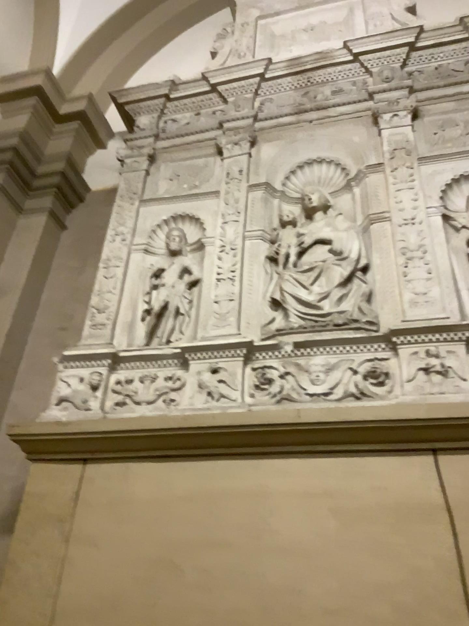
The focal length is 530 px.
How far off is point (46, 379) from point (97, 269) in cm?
58

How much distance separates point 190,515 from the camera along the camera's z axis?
171 centimetres

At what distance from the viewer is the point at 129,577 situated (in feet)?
5.40

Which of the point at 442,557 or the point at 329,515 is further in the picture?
the point at 329,515

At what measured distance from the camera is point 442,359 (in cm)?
179

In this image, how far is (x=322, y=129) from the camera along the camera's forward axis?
2.70 metres

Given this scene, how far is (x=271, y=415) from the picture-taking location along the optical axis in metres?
1.72

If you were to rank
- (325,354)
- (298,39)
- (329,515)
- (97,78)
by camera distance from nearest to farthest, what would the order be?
(329,515) < (325,354) < (298,39) < (97,78)

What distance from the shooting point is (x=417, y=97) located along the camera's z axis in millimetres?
2600

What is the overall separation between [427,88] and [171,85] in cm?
144

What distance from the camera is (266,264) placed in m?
2.29

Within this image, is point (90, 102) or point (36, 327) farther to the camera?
point (90, 102)

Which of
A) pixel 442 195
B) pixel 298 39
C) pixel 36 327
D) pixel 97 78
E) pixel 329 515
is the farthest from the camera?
pixel 97 78

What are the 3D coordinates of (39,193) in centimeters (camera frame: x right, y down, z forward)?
(-109, -65, 290)

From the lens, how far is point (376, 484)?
1.61m

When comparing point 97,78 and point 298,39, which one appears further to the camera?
point 97,78

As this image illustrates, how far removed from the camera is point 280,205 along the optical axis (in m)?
2.49

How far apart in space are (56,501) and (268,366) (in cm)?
89

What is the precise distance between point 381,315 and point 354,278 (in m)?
0.21

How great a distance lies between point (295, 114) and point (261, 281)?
1.09 metres

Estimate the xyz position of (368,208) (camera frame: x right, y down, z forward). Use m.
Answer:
(0.59, -0.46, 2.34)

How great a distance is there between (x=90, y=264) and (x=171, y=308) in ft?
2.45

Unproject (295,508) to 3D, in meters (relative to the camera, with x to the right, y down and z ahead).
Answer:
(0.19, 0.61, 1.63)
